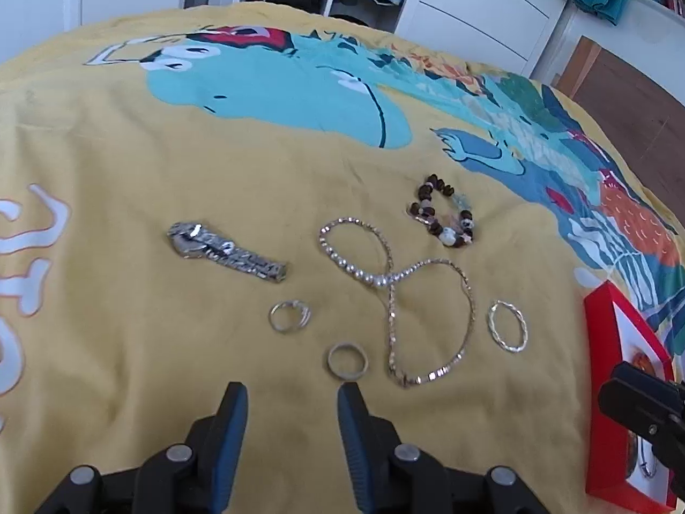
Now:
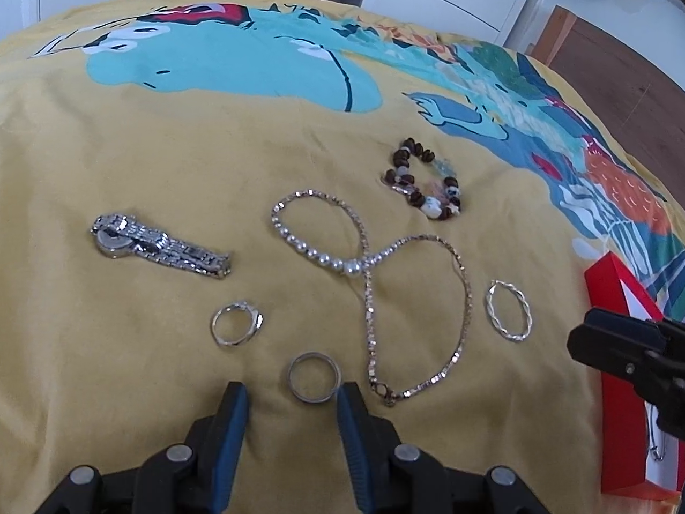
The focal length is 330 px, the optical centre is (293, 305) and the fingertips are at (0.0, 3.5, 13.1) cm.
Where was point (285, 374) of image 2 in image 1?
[326, 357]
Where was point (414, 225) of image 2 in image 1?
[431, 250]
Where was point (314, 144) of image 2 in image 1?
[353, 177]
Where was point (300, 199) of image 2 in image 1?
[342, 225]
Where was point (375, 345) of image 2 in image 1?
[395, 342]
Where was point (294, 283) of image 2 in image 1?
[335, 289]
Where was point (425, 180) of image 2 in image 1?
[444, 213]
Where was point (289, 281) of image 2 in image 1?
[331, 288]
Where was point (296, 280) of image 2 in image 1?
[337, 287]
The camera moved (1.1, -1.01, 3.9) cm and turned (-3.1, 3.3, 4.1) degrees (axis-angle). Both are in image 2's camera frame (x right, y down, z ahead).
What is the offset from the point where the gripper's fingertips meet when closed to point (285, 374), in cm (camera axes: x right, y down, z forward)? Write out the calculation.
Match in image 1: (326, 357)
Lens distortion: small
Without the rotation = (326, 357) rotated by (3.1, -3.3, -4.1) degrees = (310, 337)
Disparity in y = 337 - 374 = -37 px
Pixels from centre = 337 - 305 = 32 px
Depth = (focal length · move down - pixels from centre · move ahead) / disparity = (330 · (-1.01) - 32 · 3.9) / (-37) = (-333.3 - 124.8) / (-37) = -458.1 / (-37) = 12.4 cm
Right of the camera = (x - centre x) · depth / focal length = (285 - 293) · 12.4 / 330 = -0.3 cm
Down from the camera = (y - centre y) · depth / focal length = (374 - 305) · 12.4 / 330 = 2.6 cm
Offset = (right, down, depth) - fingertips = (-0.3, 2.6, 12.4) - (0.0, 3.5, 13.1) = (-0.3, -0.9, -0.7) cm
Is that point where the fingertips would close? yes
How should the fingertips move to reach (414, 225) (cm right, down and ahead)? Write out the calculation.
Match in image 1: (431, 250)
Lens distortion: small
Without the rotation = (431, 250) rotated by (3.1, -3.3, -4.1) degrees = (406, 224)
Disparity in x = 406 - 414 = -8 px, too small to triangulate
Depth by eye ≈ 18.1 cm
Right of the camera ≈ 7.1 cm
Down from the camera ≈ -4.7 cm
Offset = (right, down, depth) - fingertips = (7.1, -4.7, 18.1) - (0.0, 3.5, 13.1) = (7.1, -8.2, 5.0) cm
Is that point where the fingertips would close? no
